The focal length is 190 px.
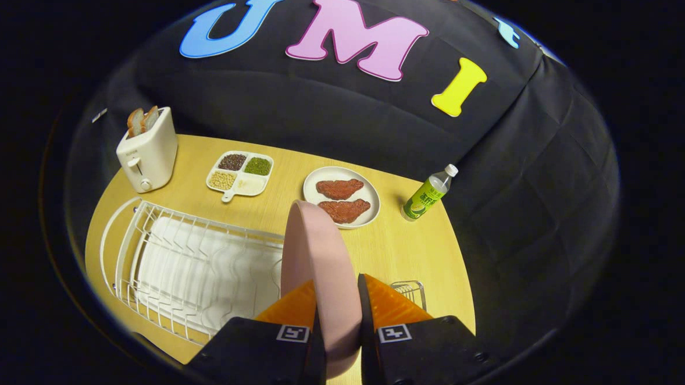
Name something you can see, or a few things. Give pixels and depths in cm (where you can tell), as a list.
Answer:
- dish rack (197, 275): 23.0 cm
- steak plate (342, 196): 48.0 cm
- divided tray (240, 173): 42.4 cm
- bottle (429, 194): 44.0 cm
- toaster (147, 150)

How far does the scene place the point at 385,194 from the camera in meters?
0.563

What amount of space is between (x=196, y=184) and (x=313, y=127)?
41.6cm

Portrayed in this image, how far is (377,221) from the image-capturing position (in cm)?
47.6

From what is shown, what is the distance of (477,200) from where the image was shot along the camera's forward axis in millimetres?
783

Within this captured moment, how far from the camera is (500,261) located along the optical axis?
614 millimetres

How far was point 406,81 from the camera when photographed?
49.5 centimetres

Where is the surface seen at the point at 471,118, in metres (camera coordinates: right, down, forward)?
(0.543, -0.370, 0.618)

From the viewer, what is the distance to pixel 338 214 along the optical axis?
43.1cm

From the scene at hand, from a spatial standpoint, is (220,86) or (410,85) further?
(410,85)

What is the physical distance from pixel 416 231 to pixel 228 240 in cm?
46.6

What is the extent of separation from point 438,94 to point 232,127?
0.727 metres

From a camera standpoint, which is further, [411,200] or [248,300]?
[411,200]

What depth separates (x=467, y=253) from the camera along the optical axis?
0.793 metres

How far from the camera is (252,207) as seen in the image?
1.264 ft

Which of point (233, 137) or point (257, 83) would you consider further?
point (233, 137)

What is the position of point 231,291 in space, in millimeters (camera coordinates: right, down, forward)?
(-188, 186, 238)

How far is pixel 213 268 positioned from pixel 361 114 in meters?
0.628
